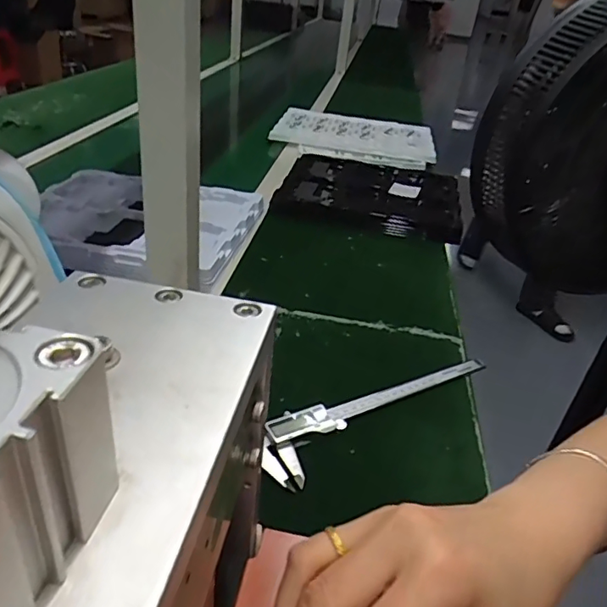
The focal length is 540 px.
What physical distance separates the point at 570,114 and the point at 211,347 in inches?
21.71

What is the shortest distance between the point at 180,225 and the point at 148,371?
0.342m

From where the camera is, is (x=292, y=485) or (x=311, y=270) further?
(x=311, y=270)

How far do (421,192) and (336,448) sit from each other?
0.641 metres

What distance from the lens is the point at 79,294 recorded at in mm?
195

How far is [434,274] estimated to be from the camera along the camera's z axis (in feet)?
2.539

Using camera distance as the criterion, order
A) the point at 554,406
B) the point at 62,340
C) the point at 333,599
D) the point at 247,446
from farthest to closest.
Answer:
1. the point at 554,406
2. the point at 247,446
3. the point at 333,599
4. the point at 62,340

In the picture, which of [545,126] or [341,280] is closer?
[545,126]

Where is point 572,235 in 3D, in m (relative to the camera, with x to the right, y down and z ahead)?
(0.289, -0.073, 0.579)

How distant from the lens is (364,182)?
1.007 metres

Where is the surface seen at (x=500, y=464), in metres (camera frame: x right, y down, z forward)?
(0.826, 0.673, 2.257)

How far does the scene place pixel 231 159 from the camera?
1.885 m

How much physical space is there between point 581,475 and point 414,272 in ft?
1.685

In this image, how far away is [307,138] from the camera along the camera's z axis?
4.101ft

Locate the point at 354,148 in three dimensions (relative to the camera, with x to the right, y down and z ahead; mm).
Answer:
(118, -355, 1237)

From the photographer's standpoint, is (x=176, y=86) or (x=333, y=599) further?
(x=176, y=86)

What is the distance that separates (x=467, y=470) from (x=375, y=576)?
0.945 ft

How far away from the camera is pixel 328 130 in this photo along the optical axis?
1.336 meters

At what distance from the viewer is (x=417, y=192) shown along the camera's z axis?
977 millimetres

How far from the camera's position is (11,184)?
365 mm

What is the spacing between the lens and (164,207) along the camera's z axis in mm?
486

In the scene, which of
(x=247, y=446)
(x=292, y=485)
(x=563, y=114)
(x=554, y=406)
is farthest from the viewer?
(x=554, y=406)

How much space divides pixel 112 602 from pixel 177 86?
0.413m
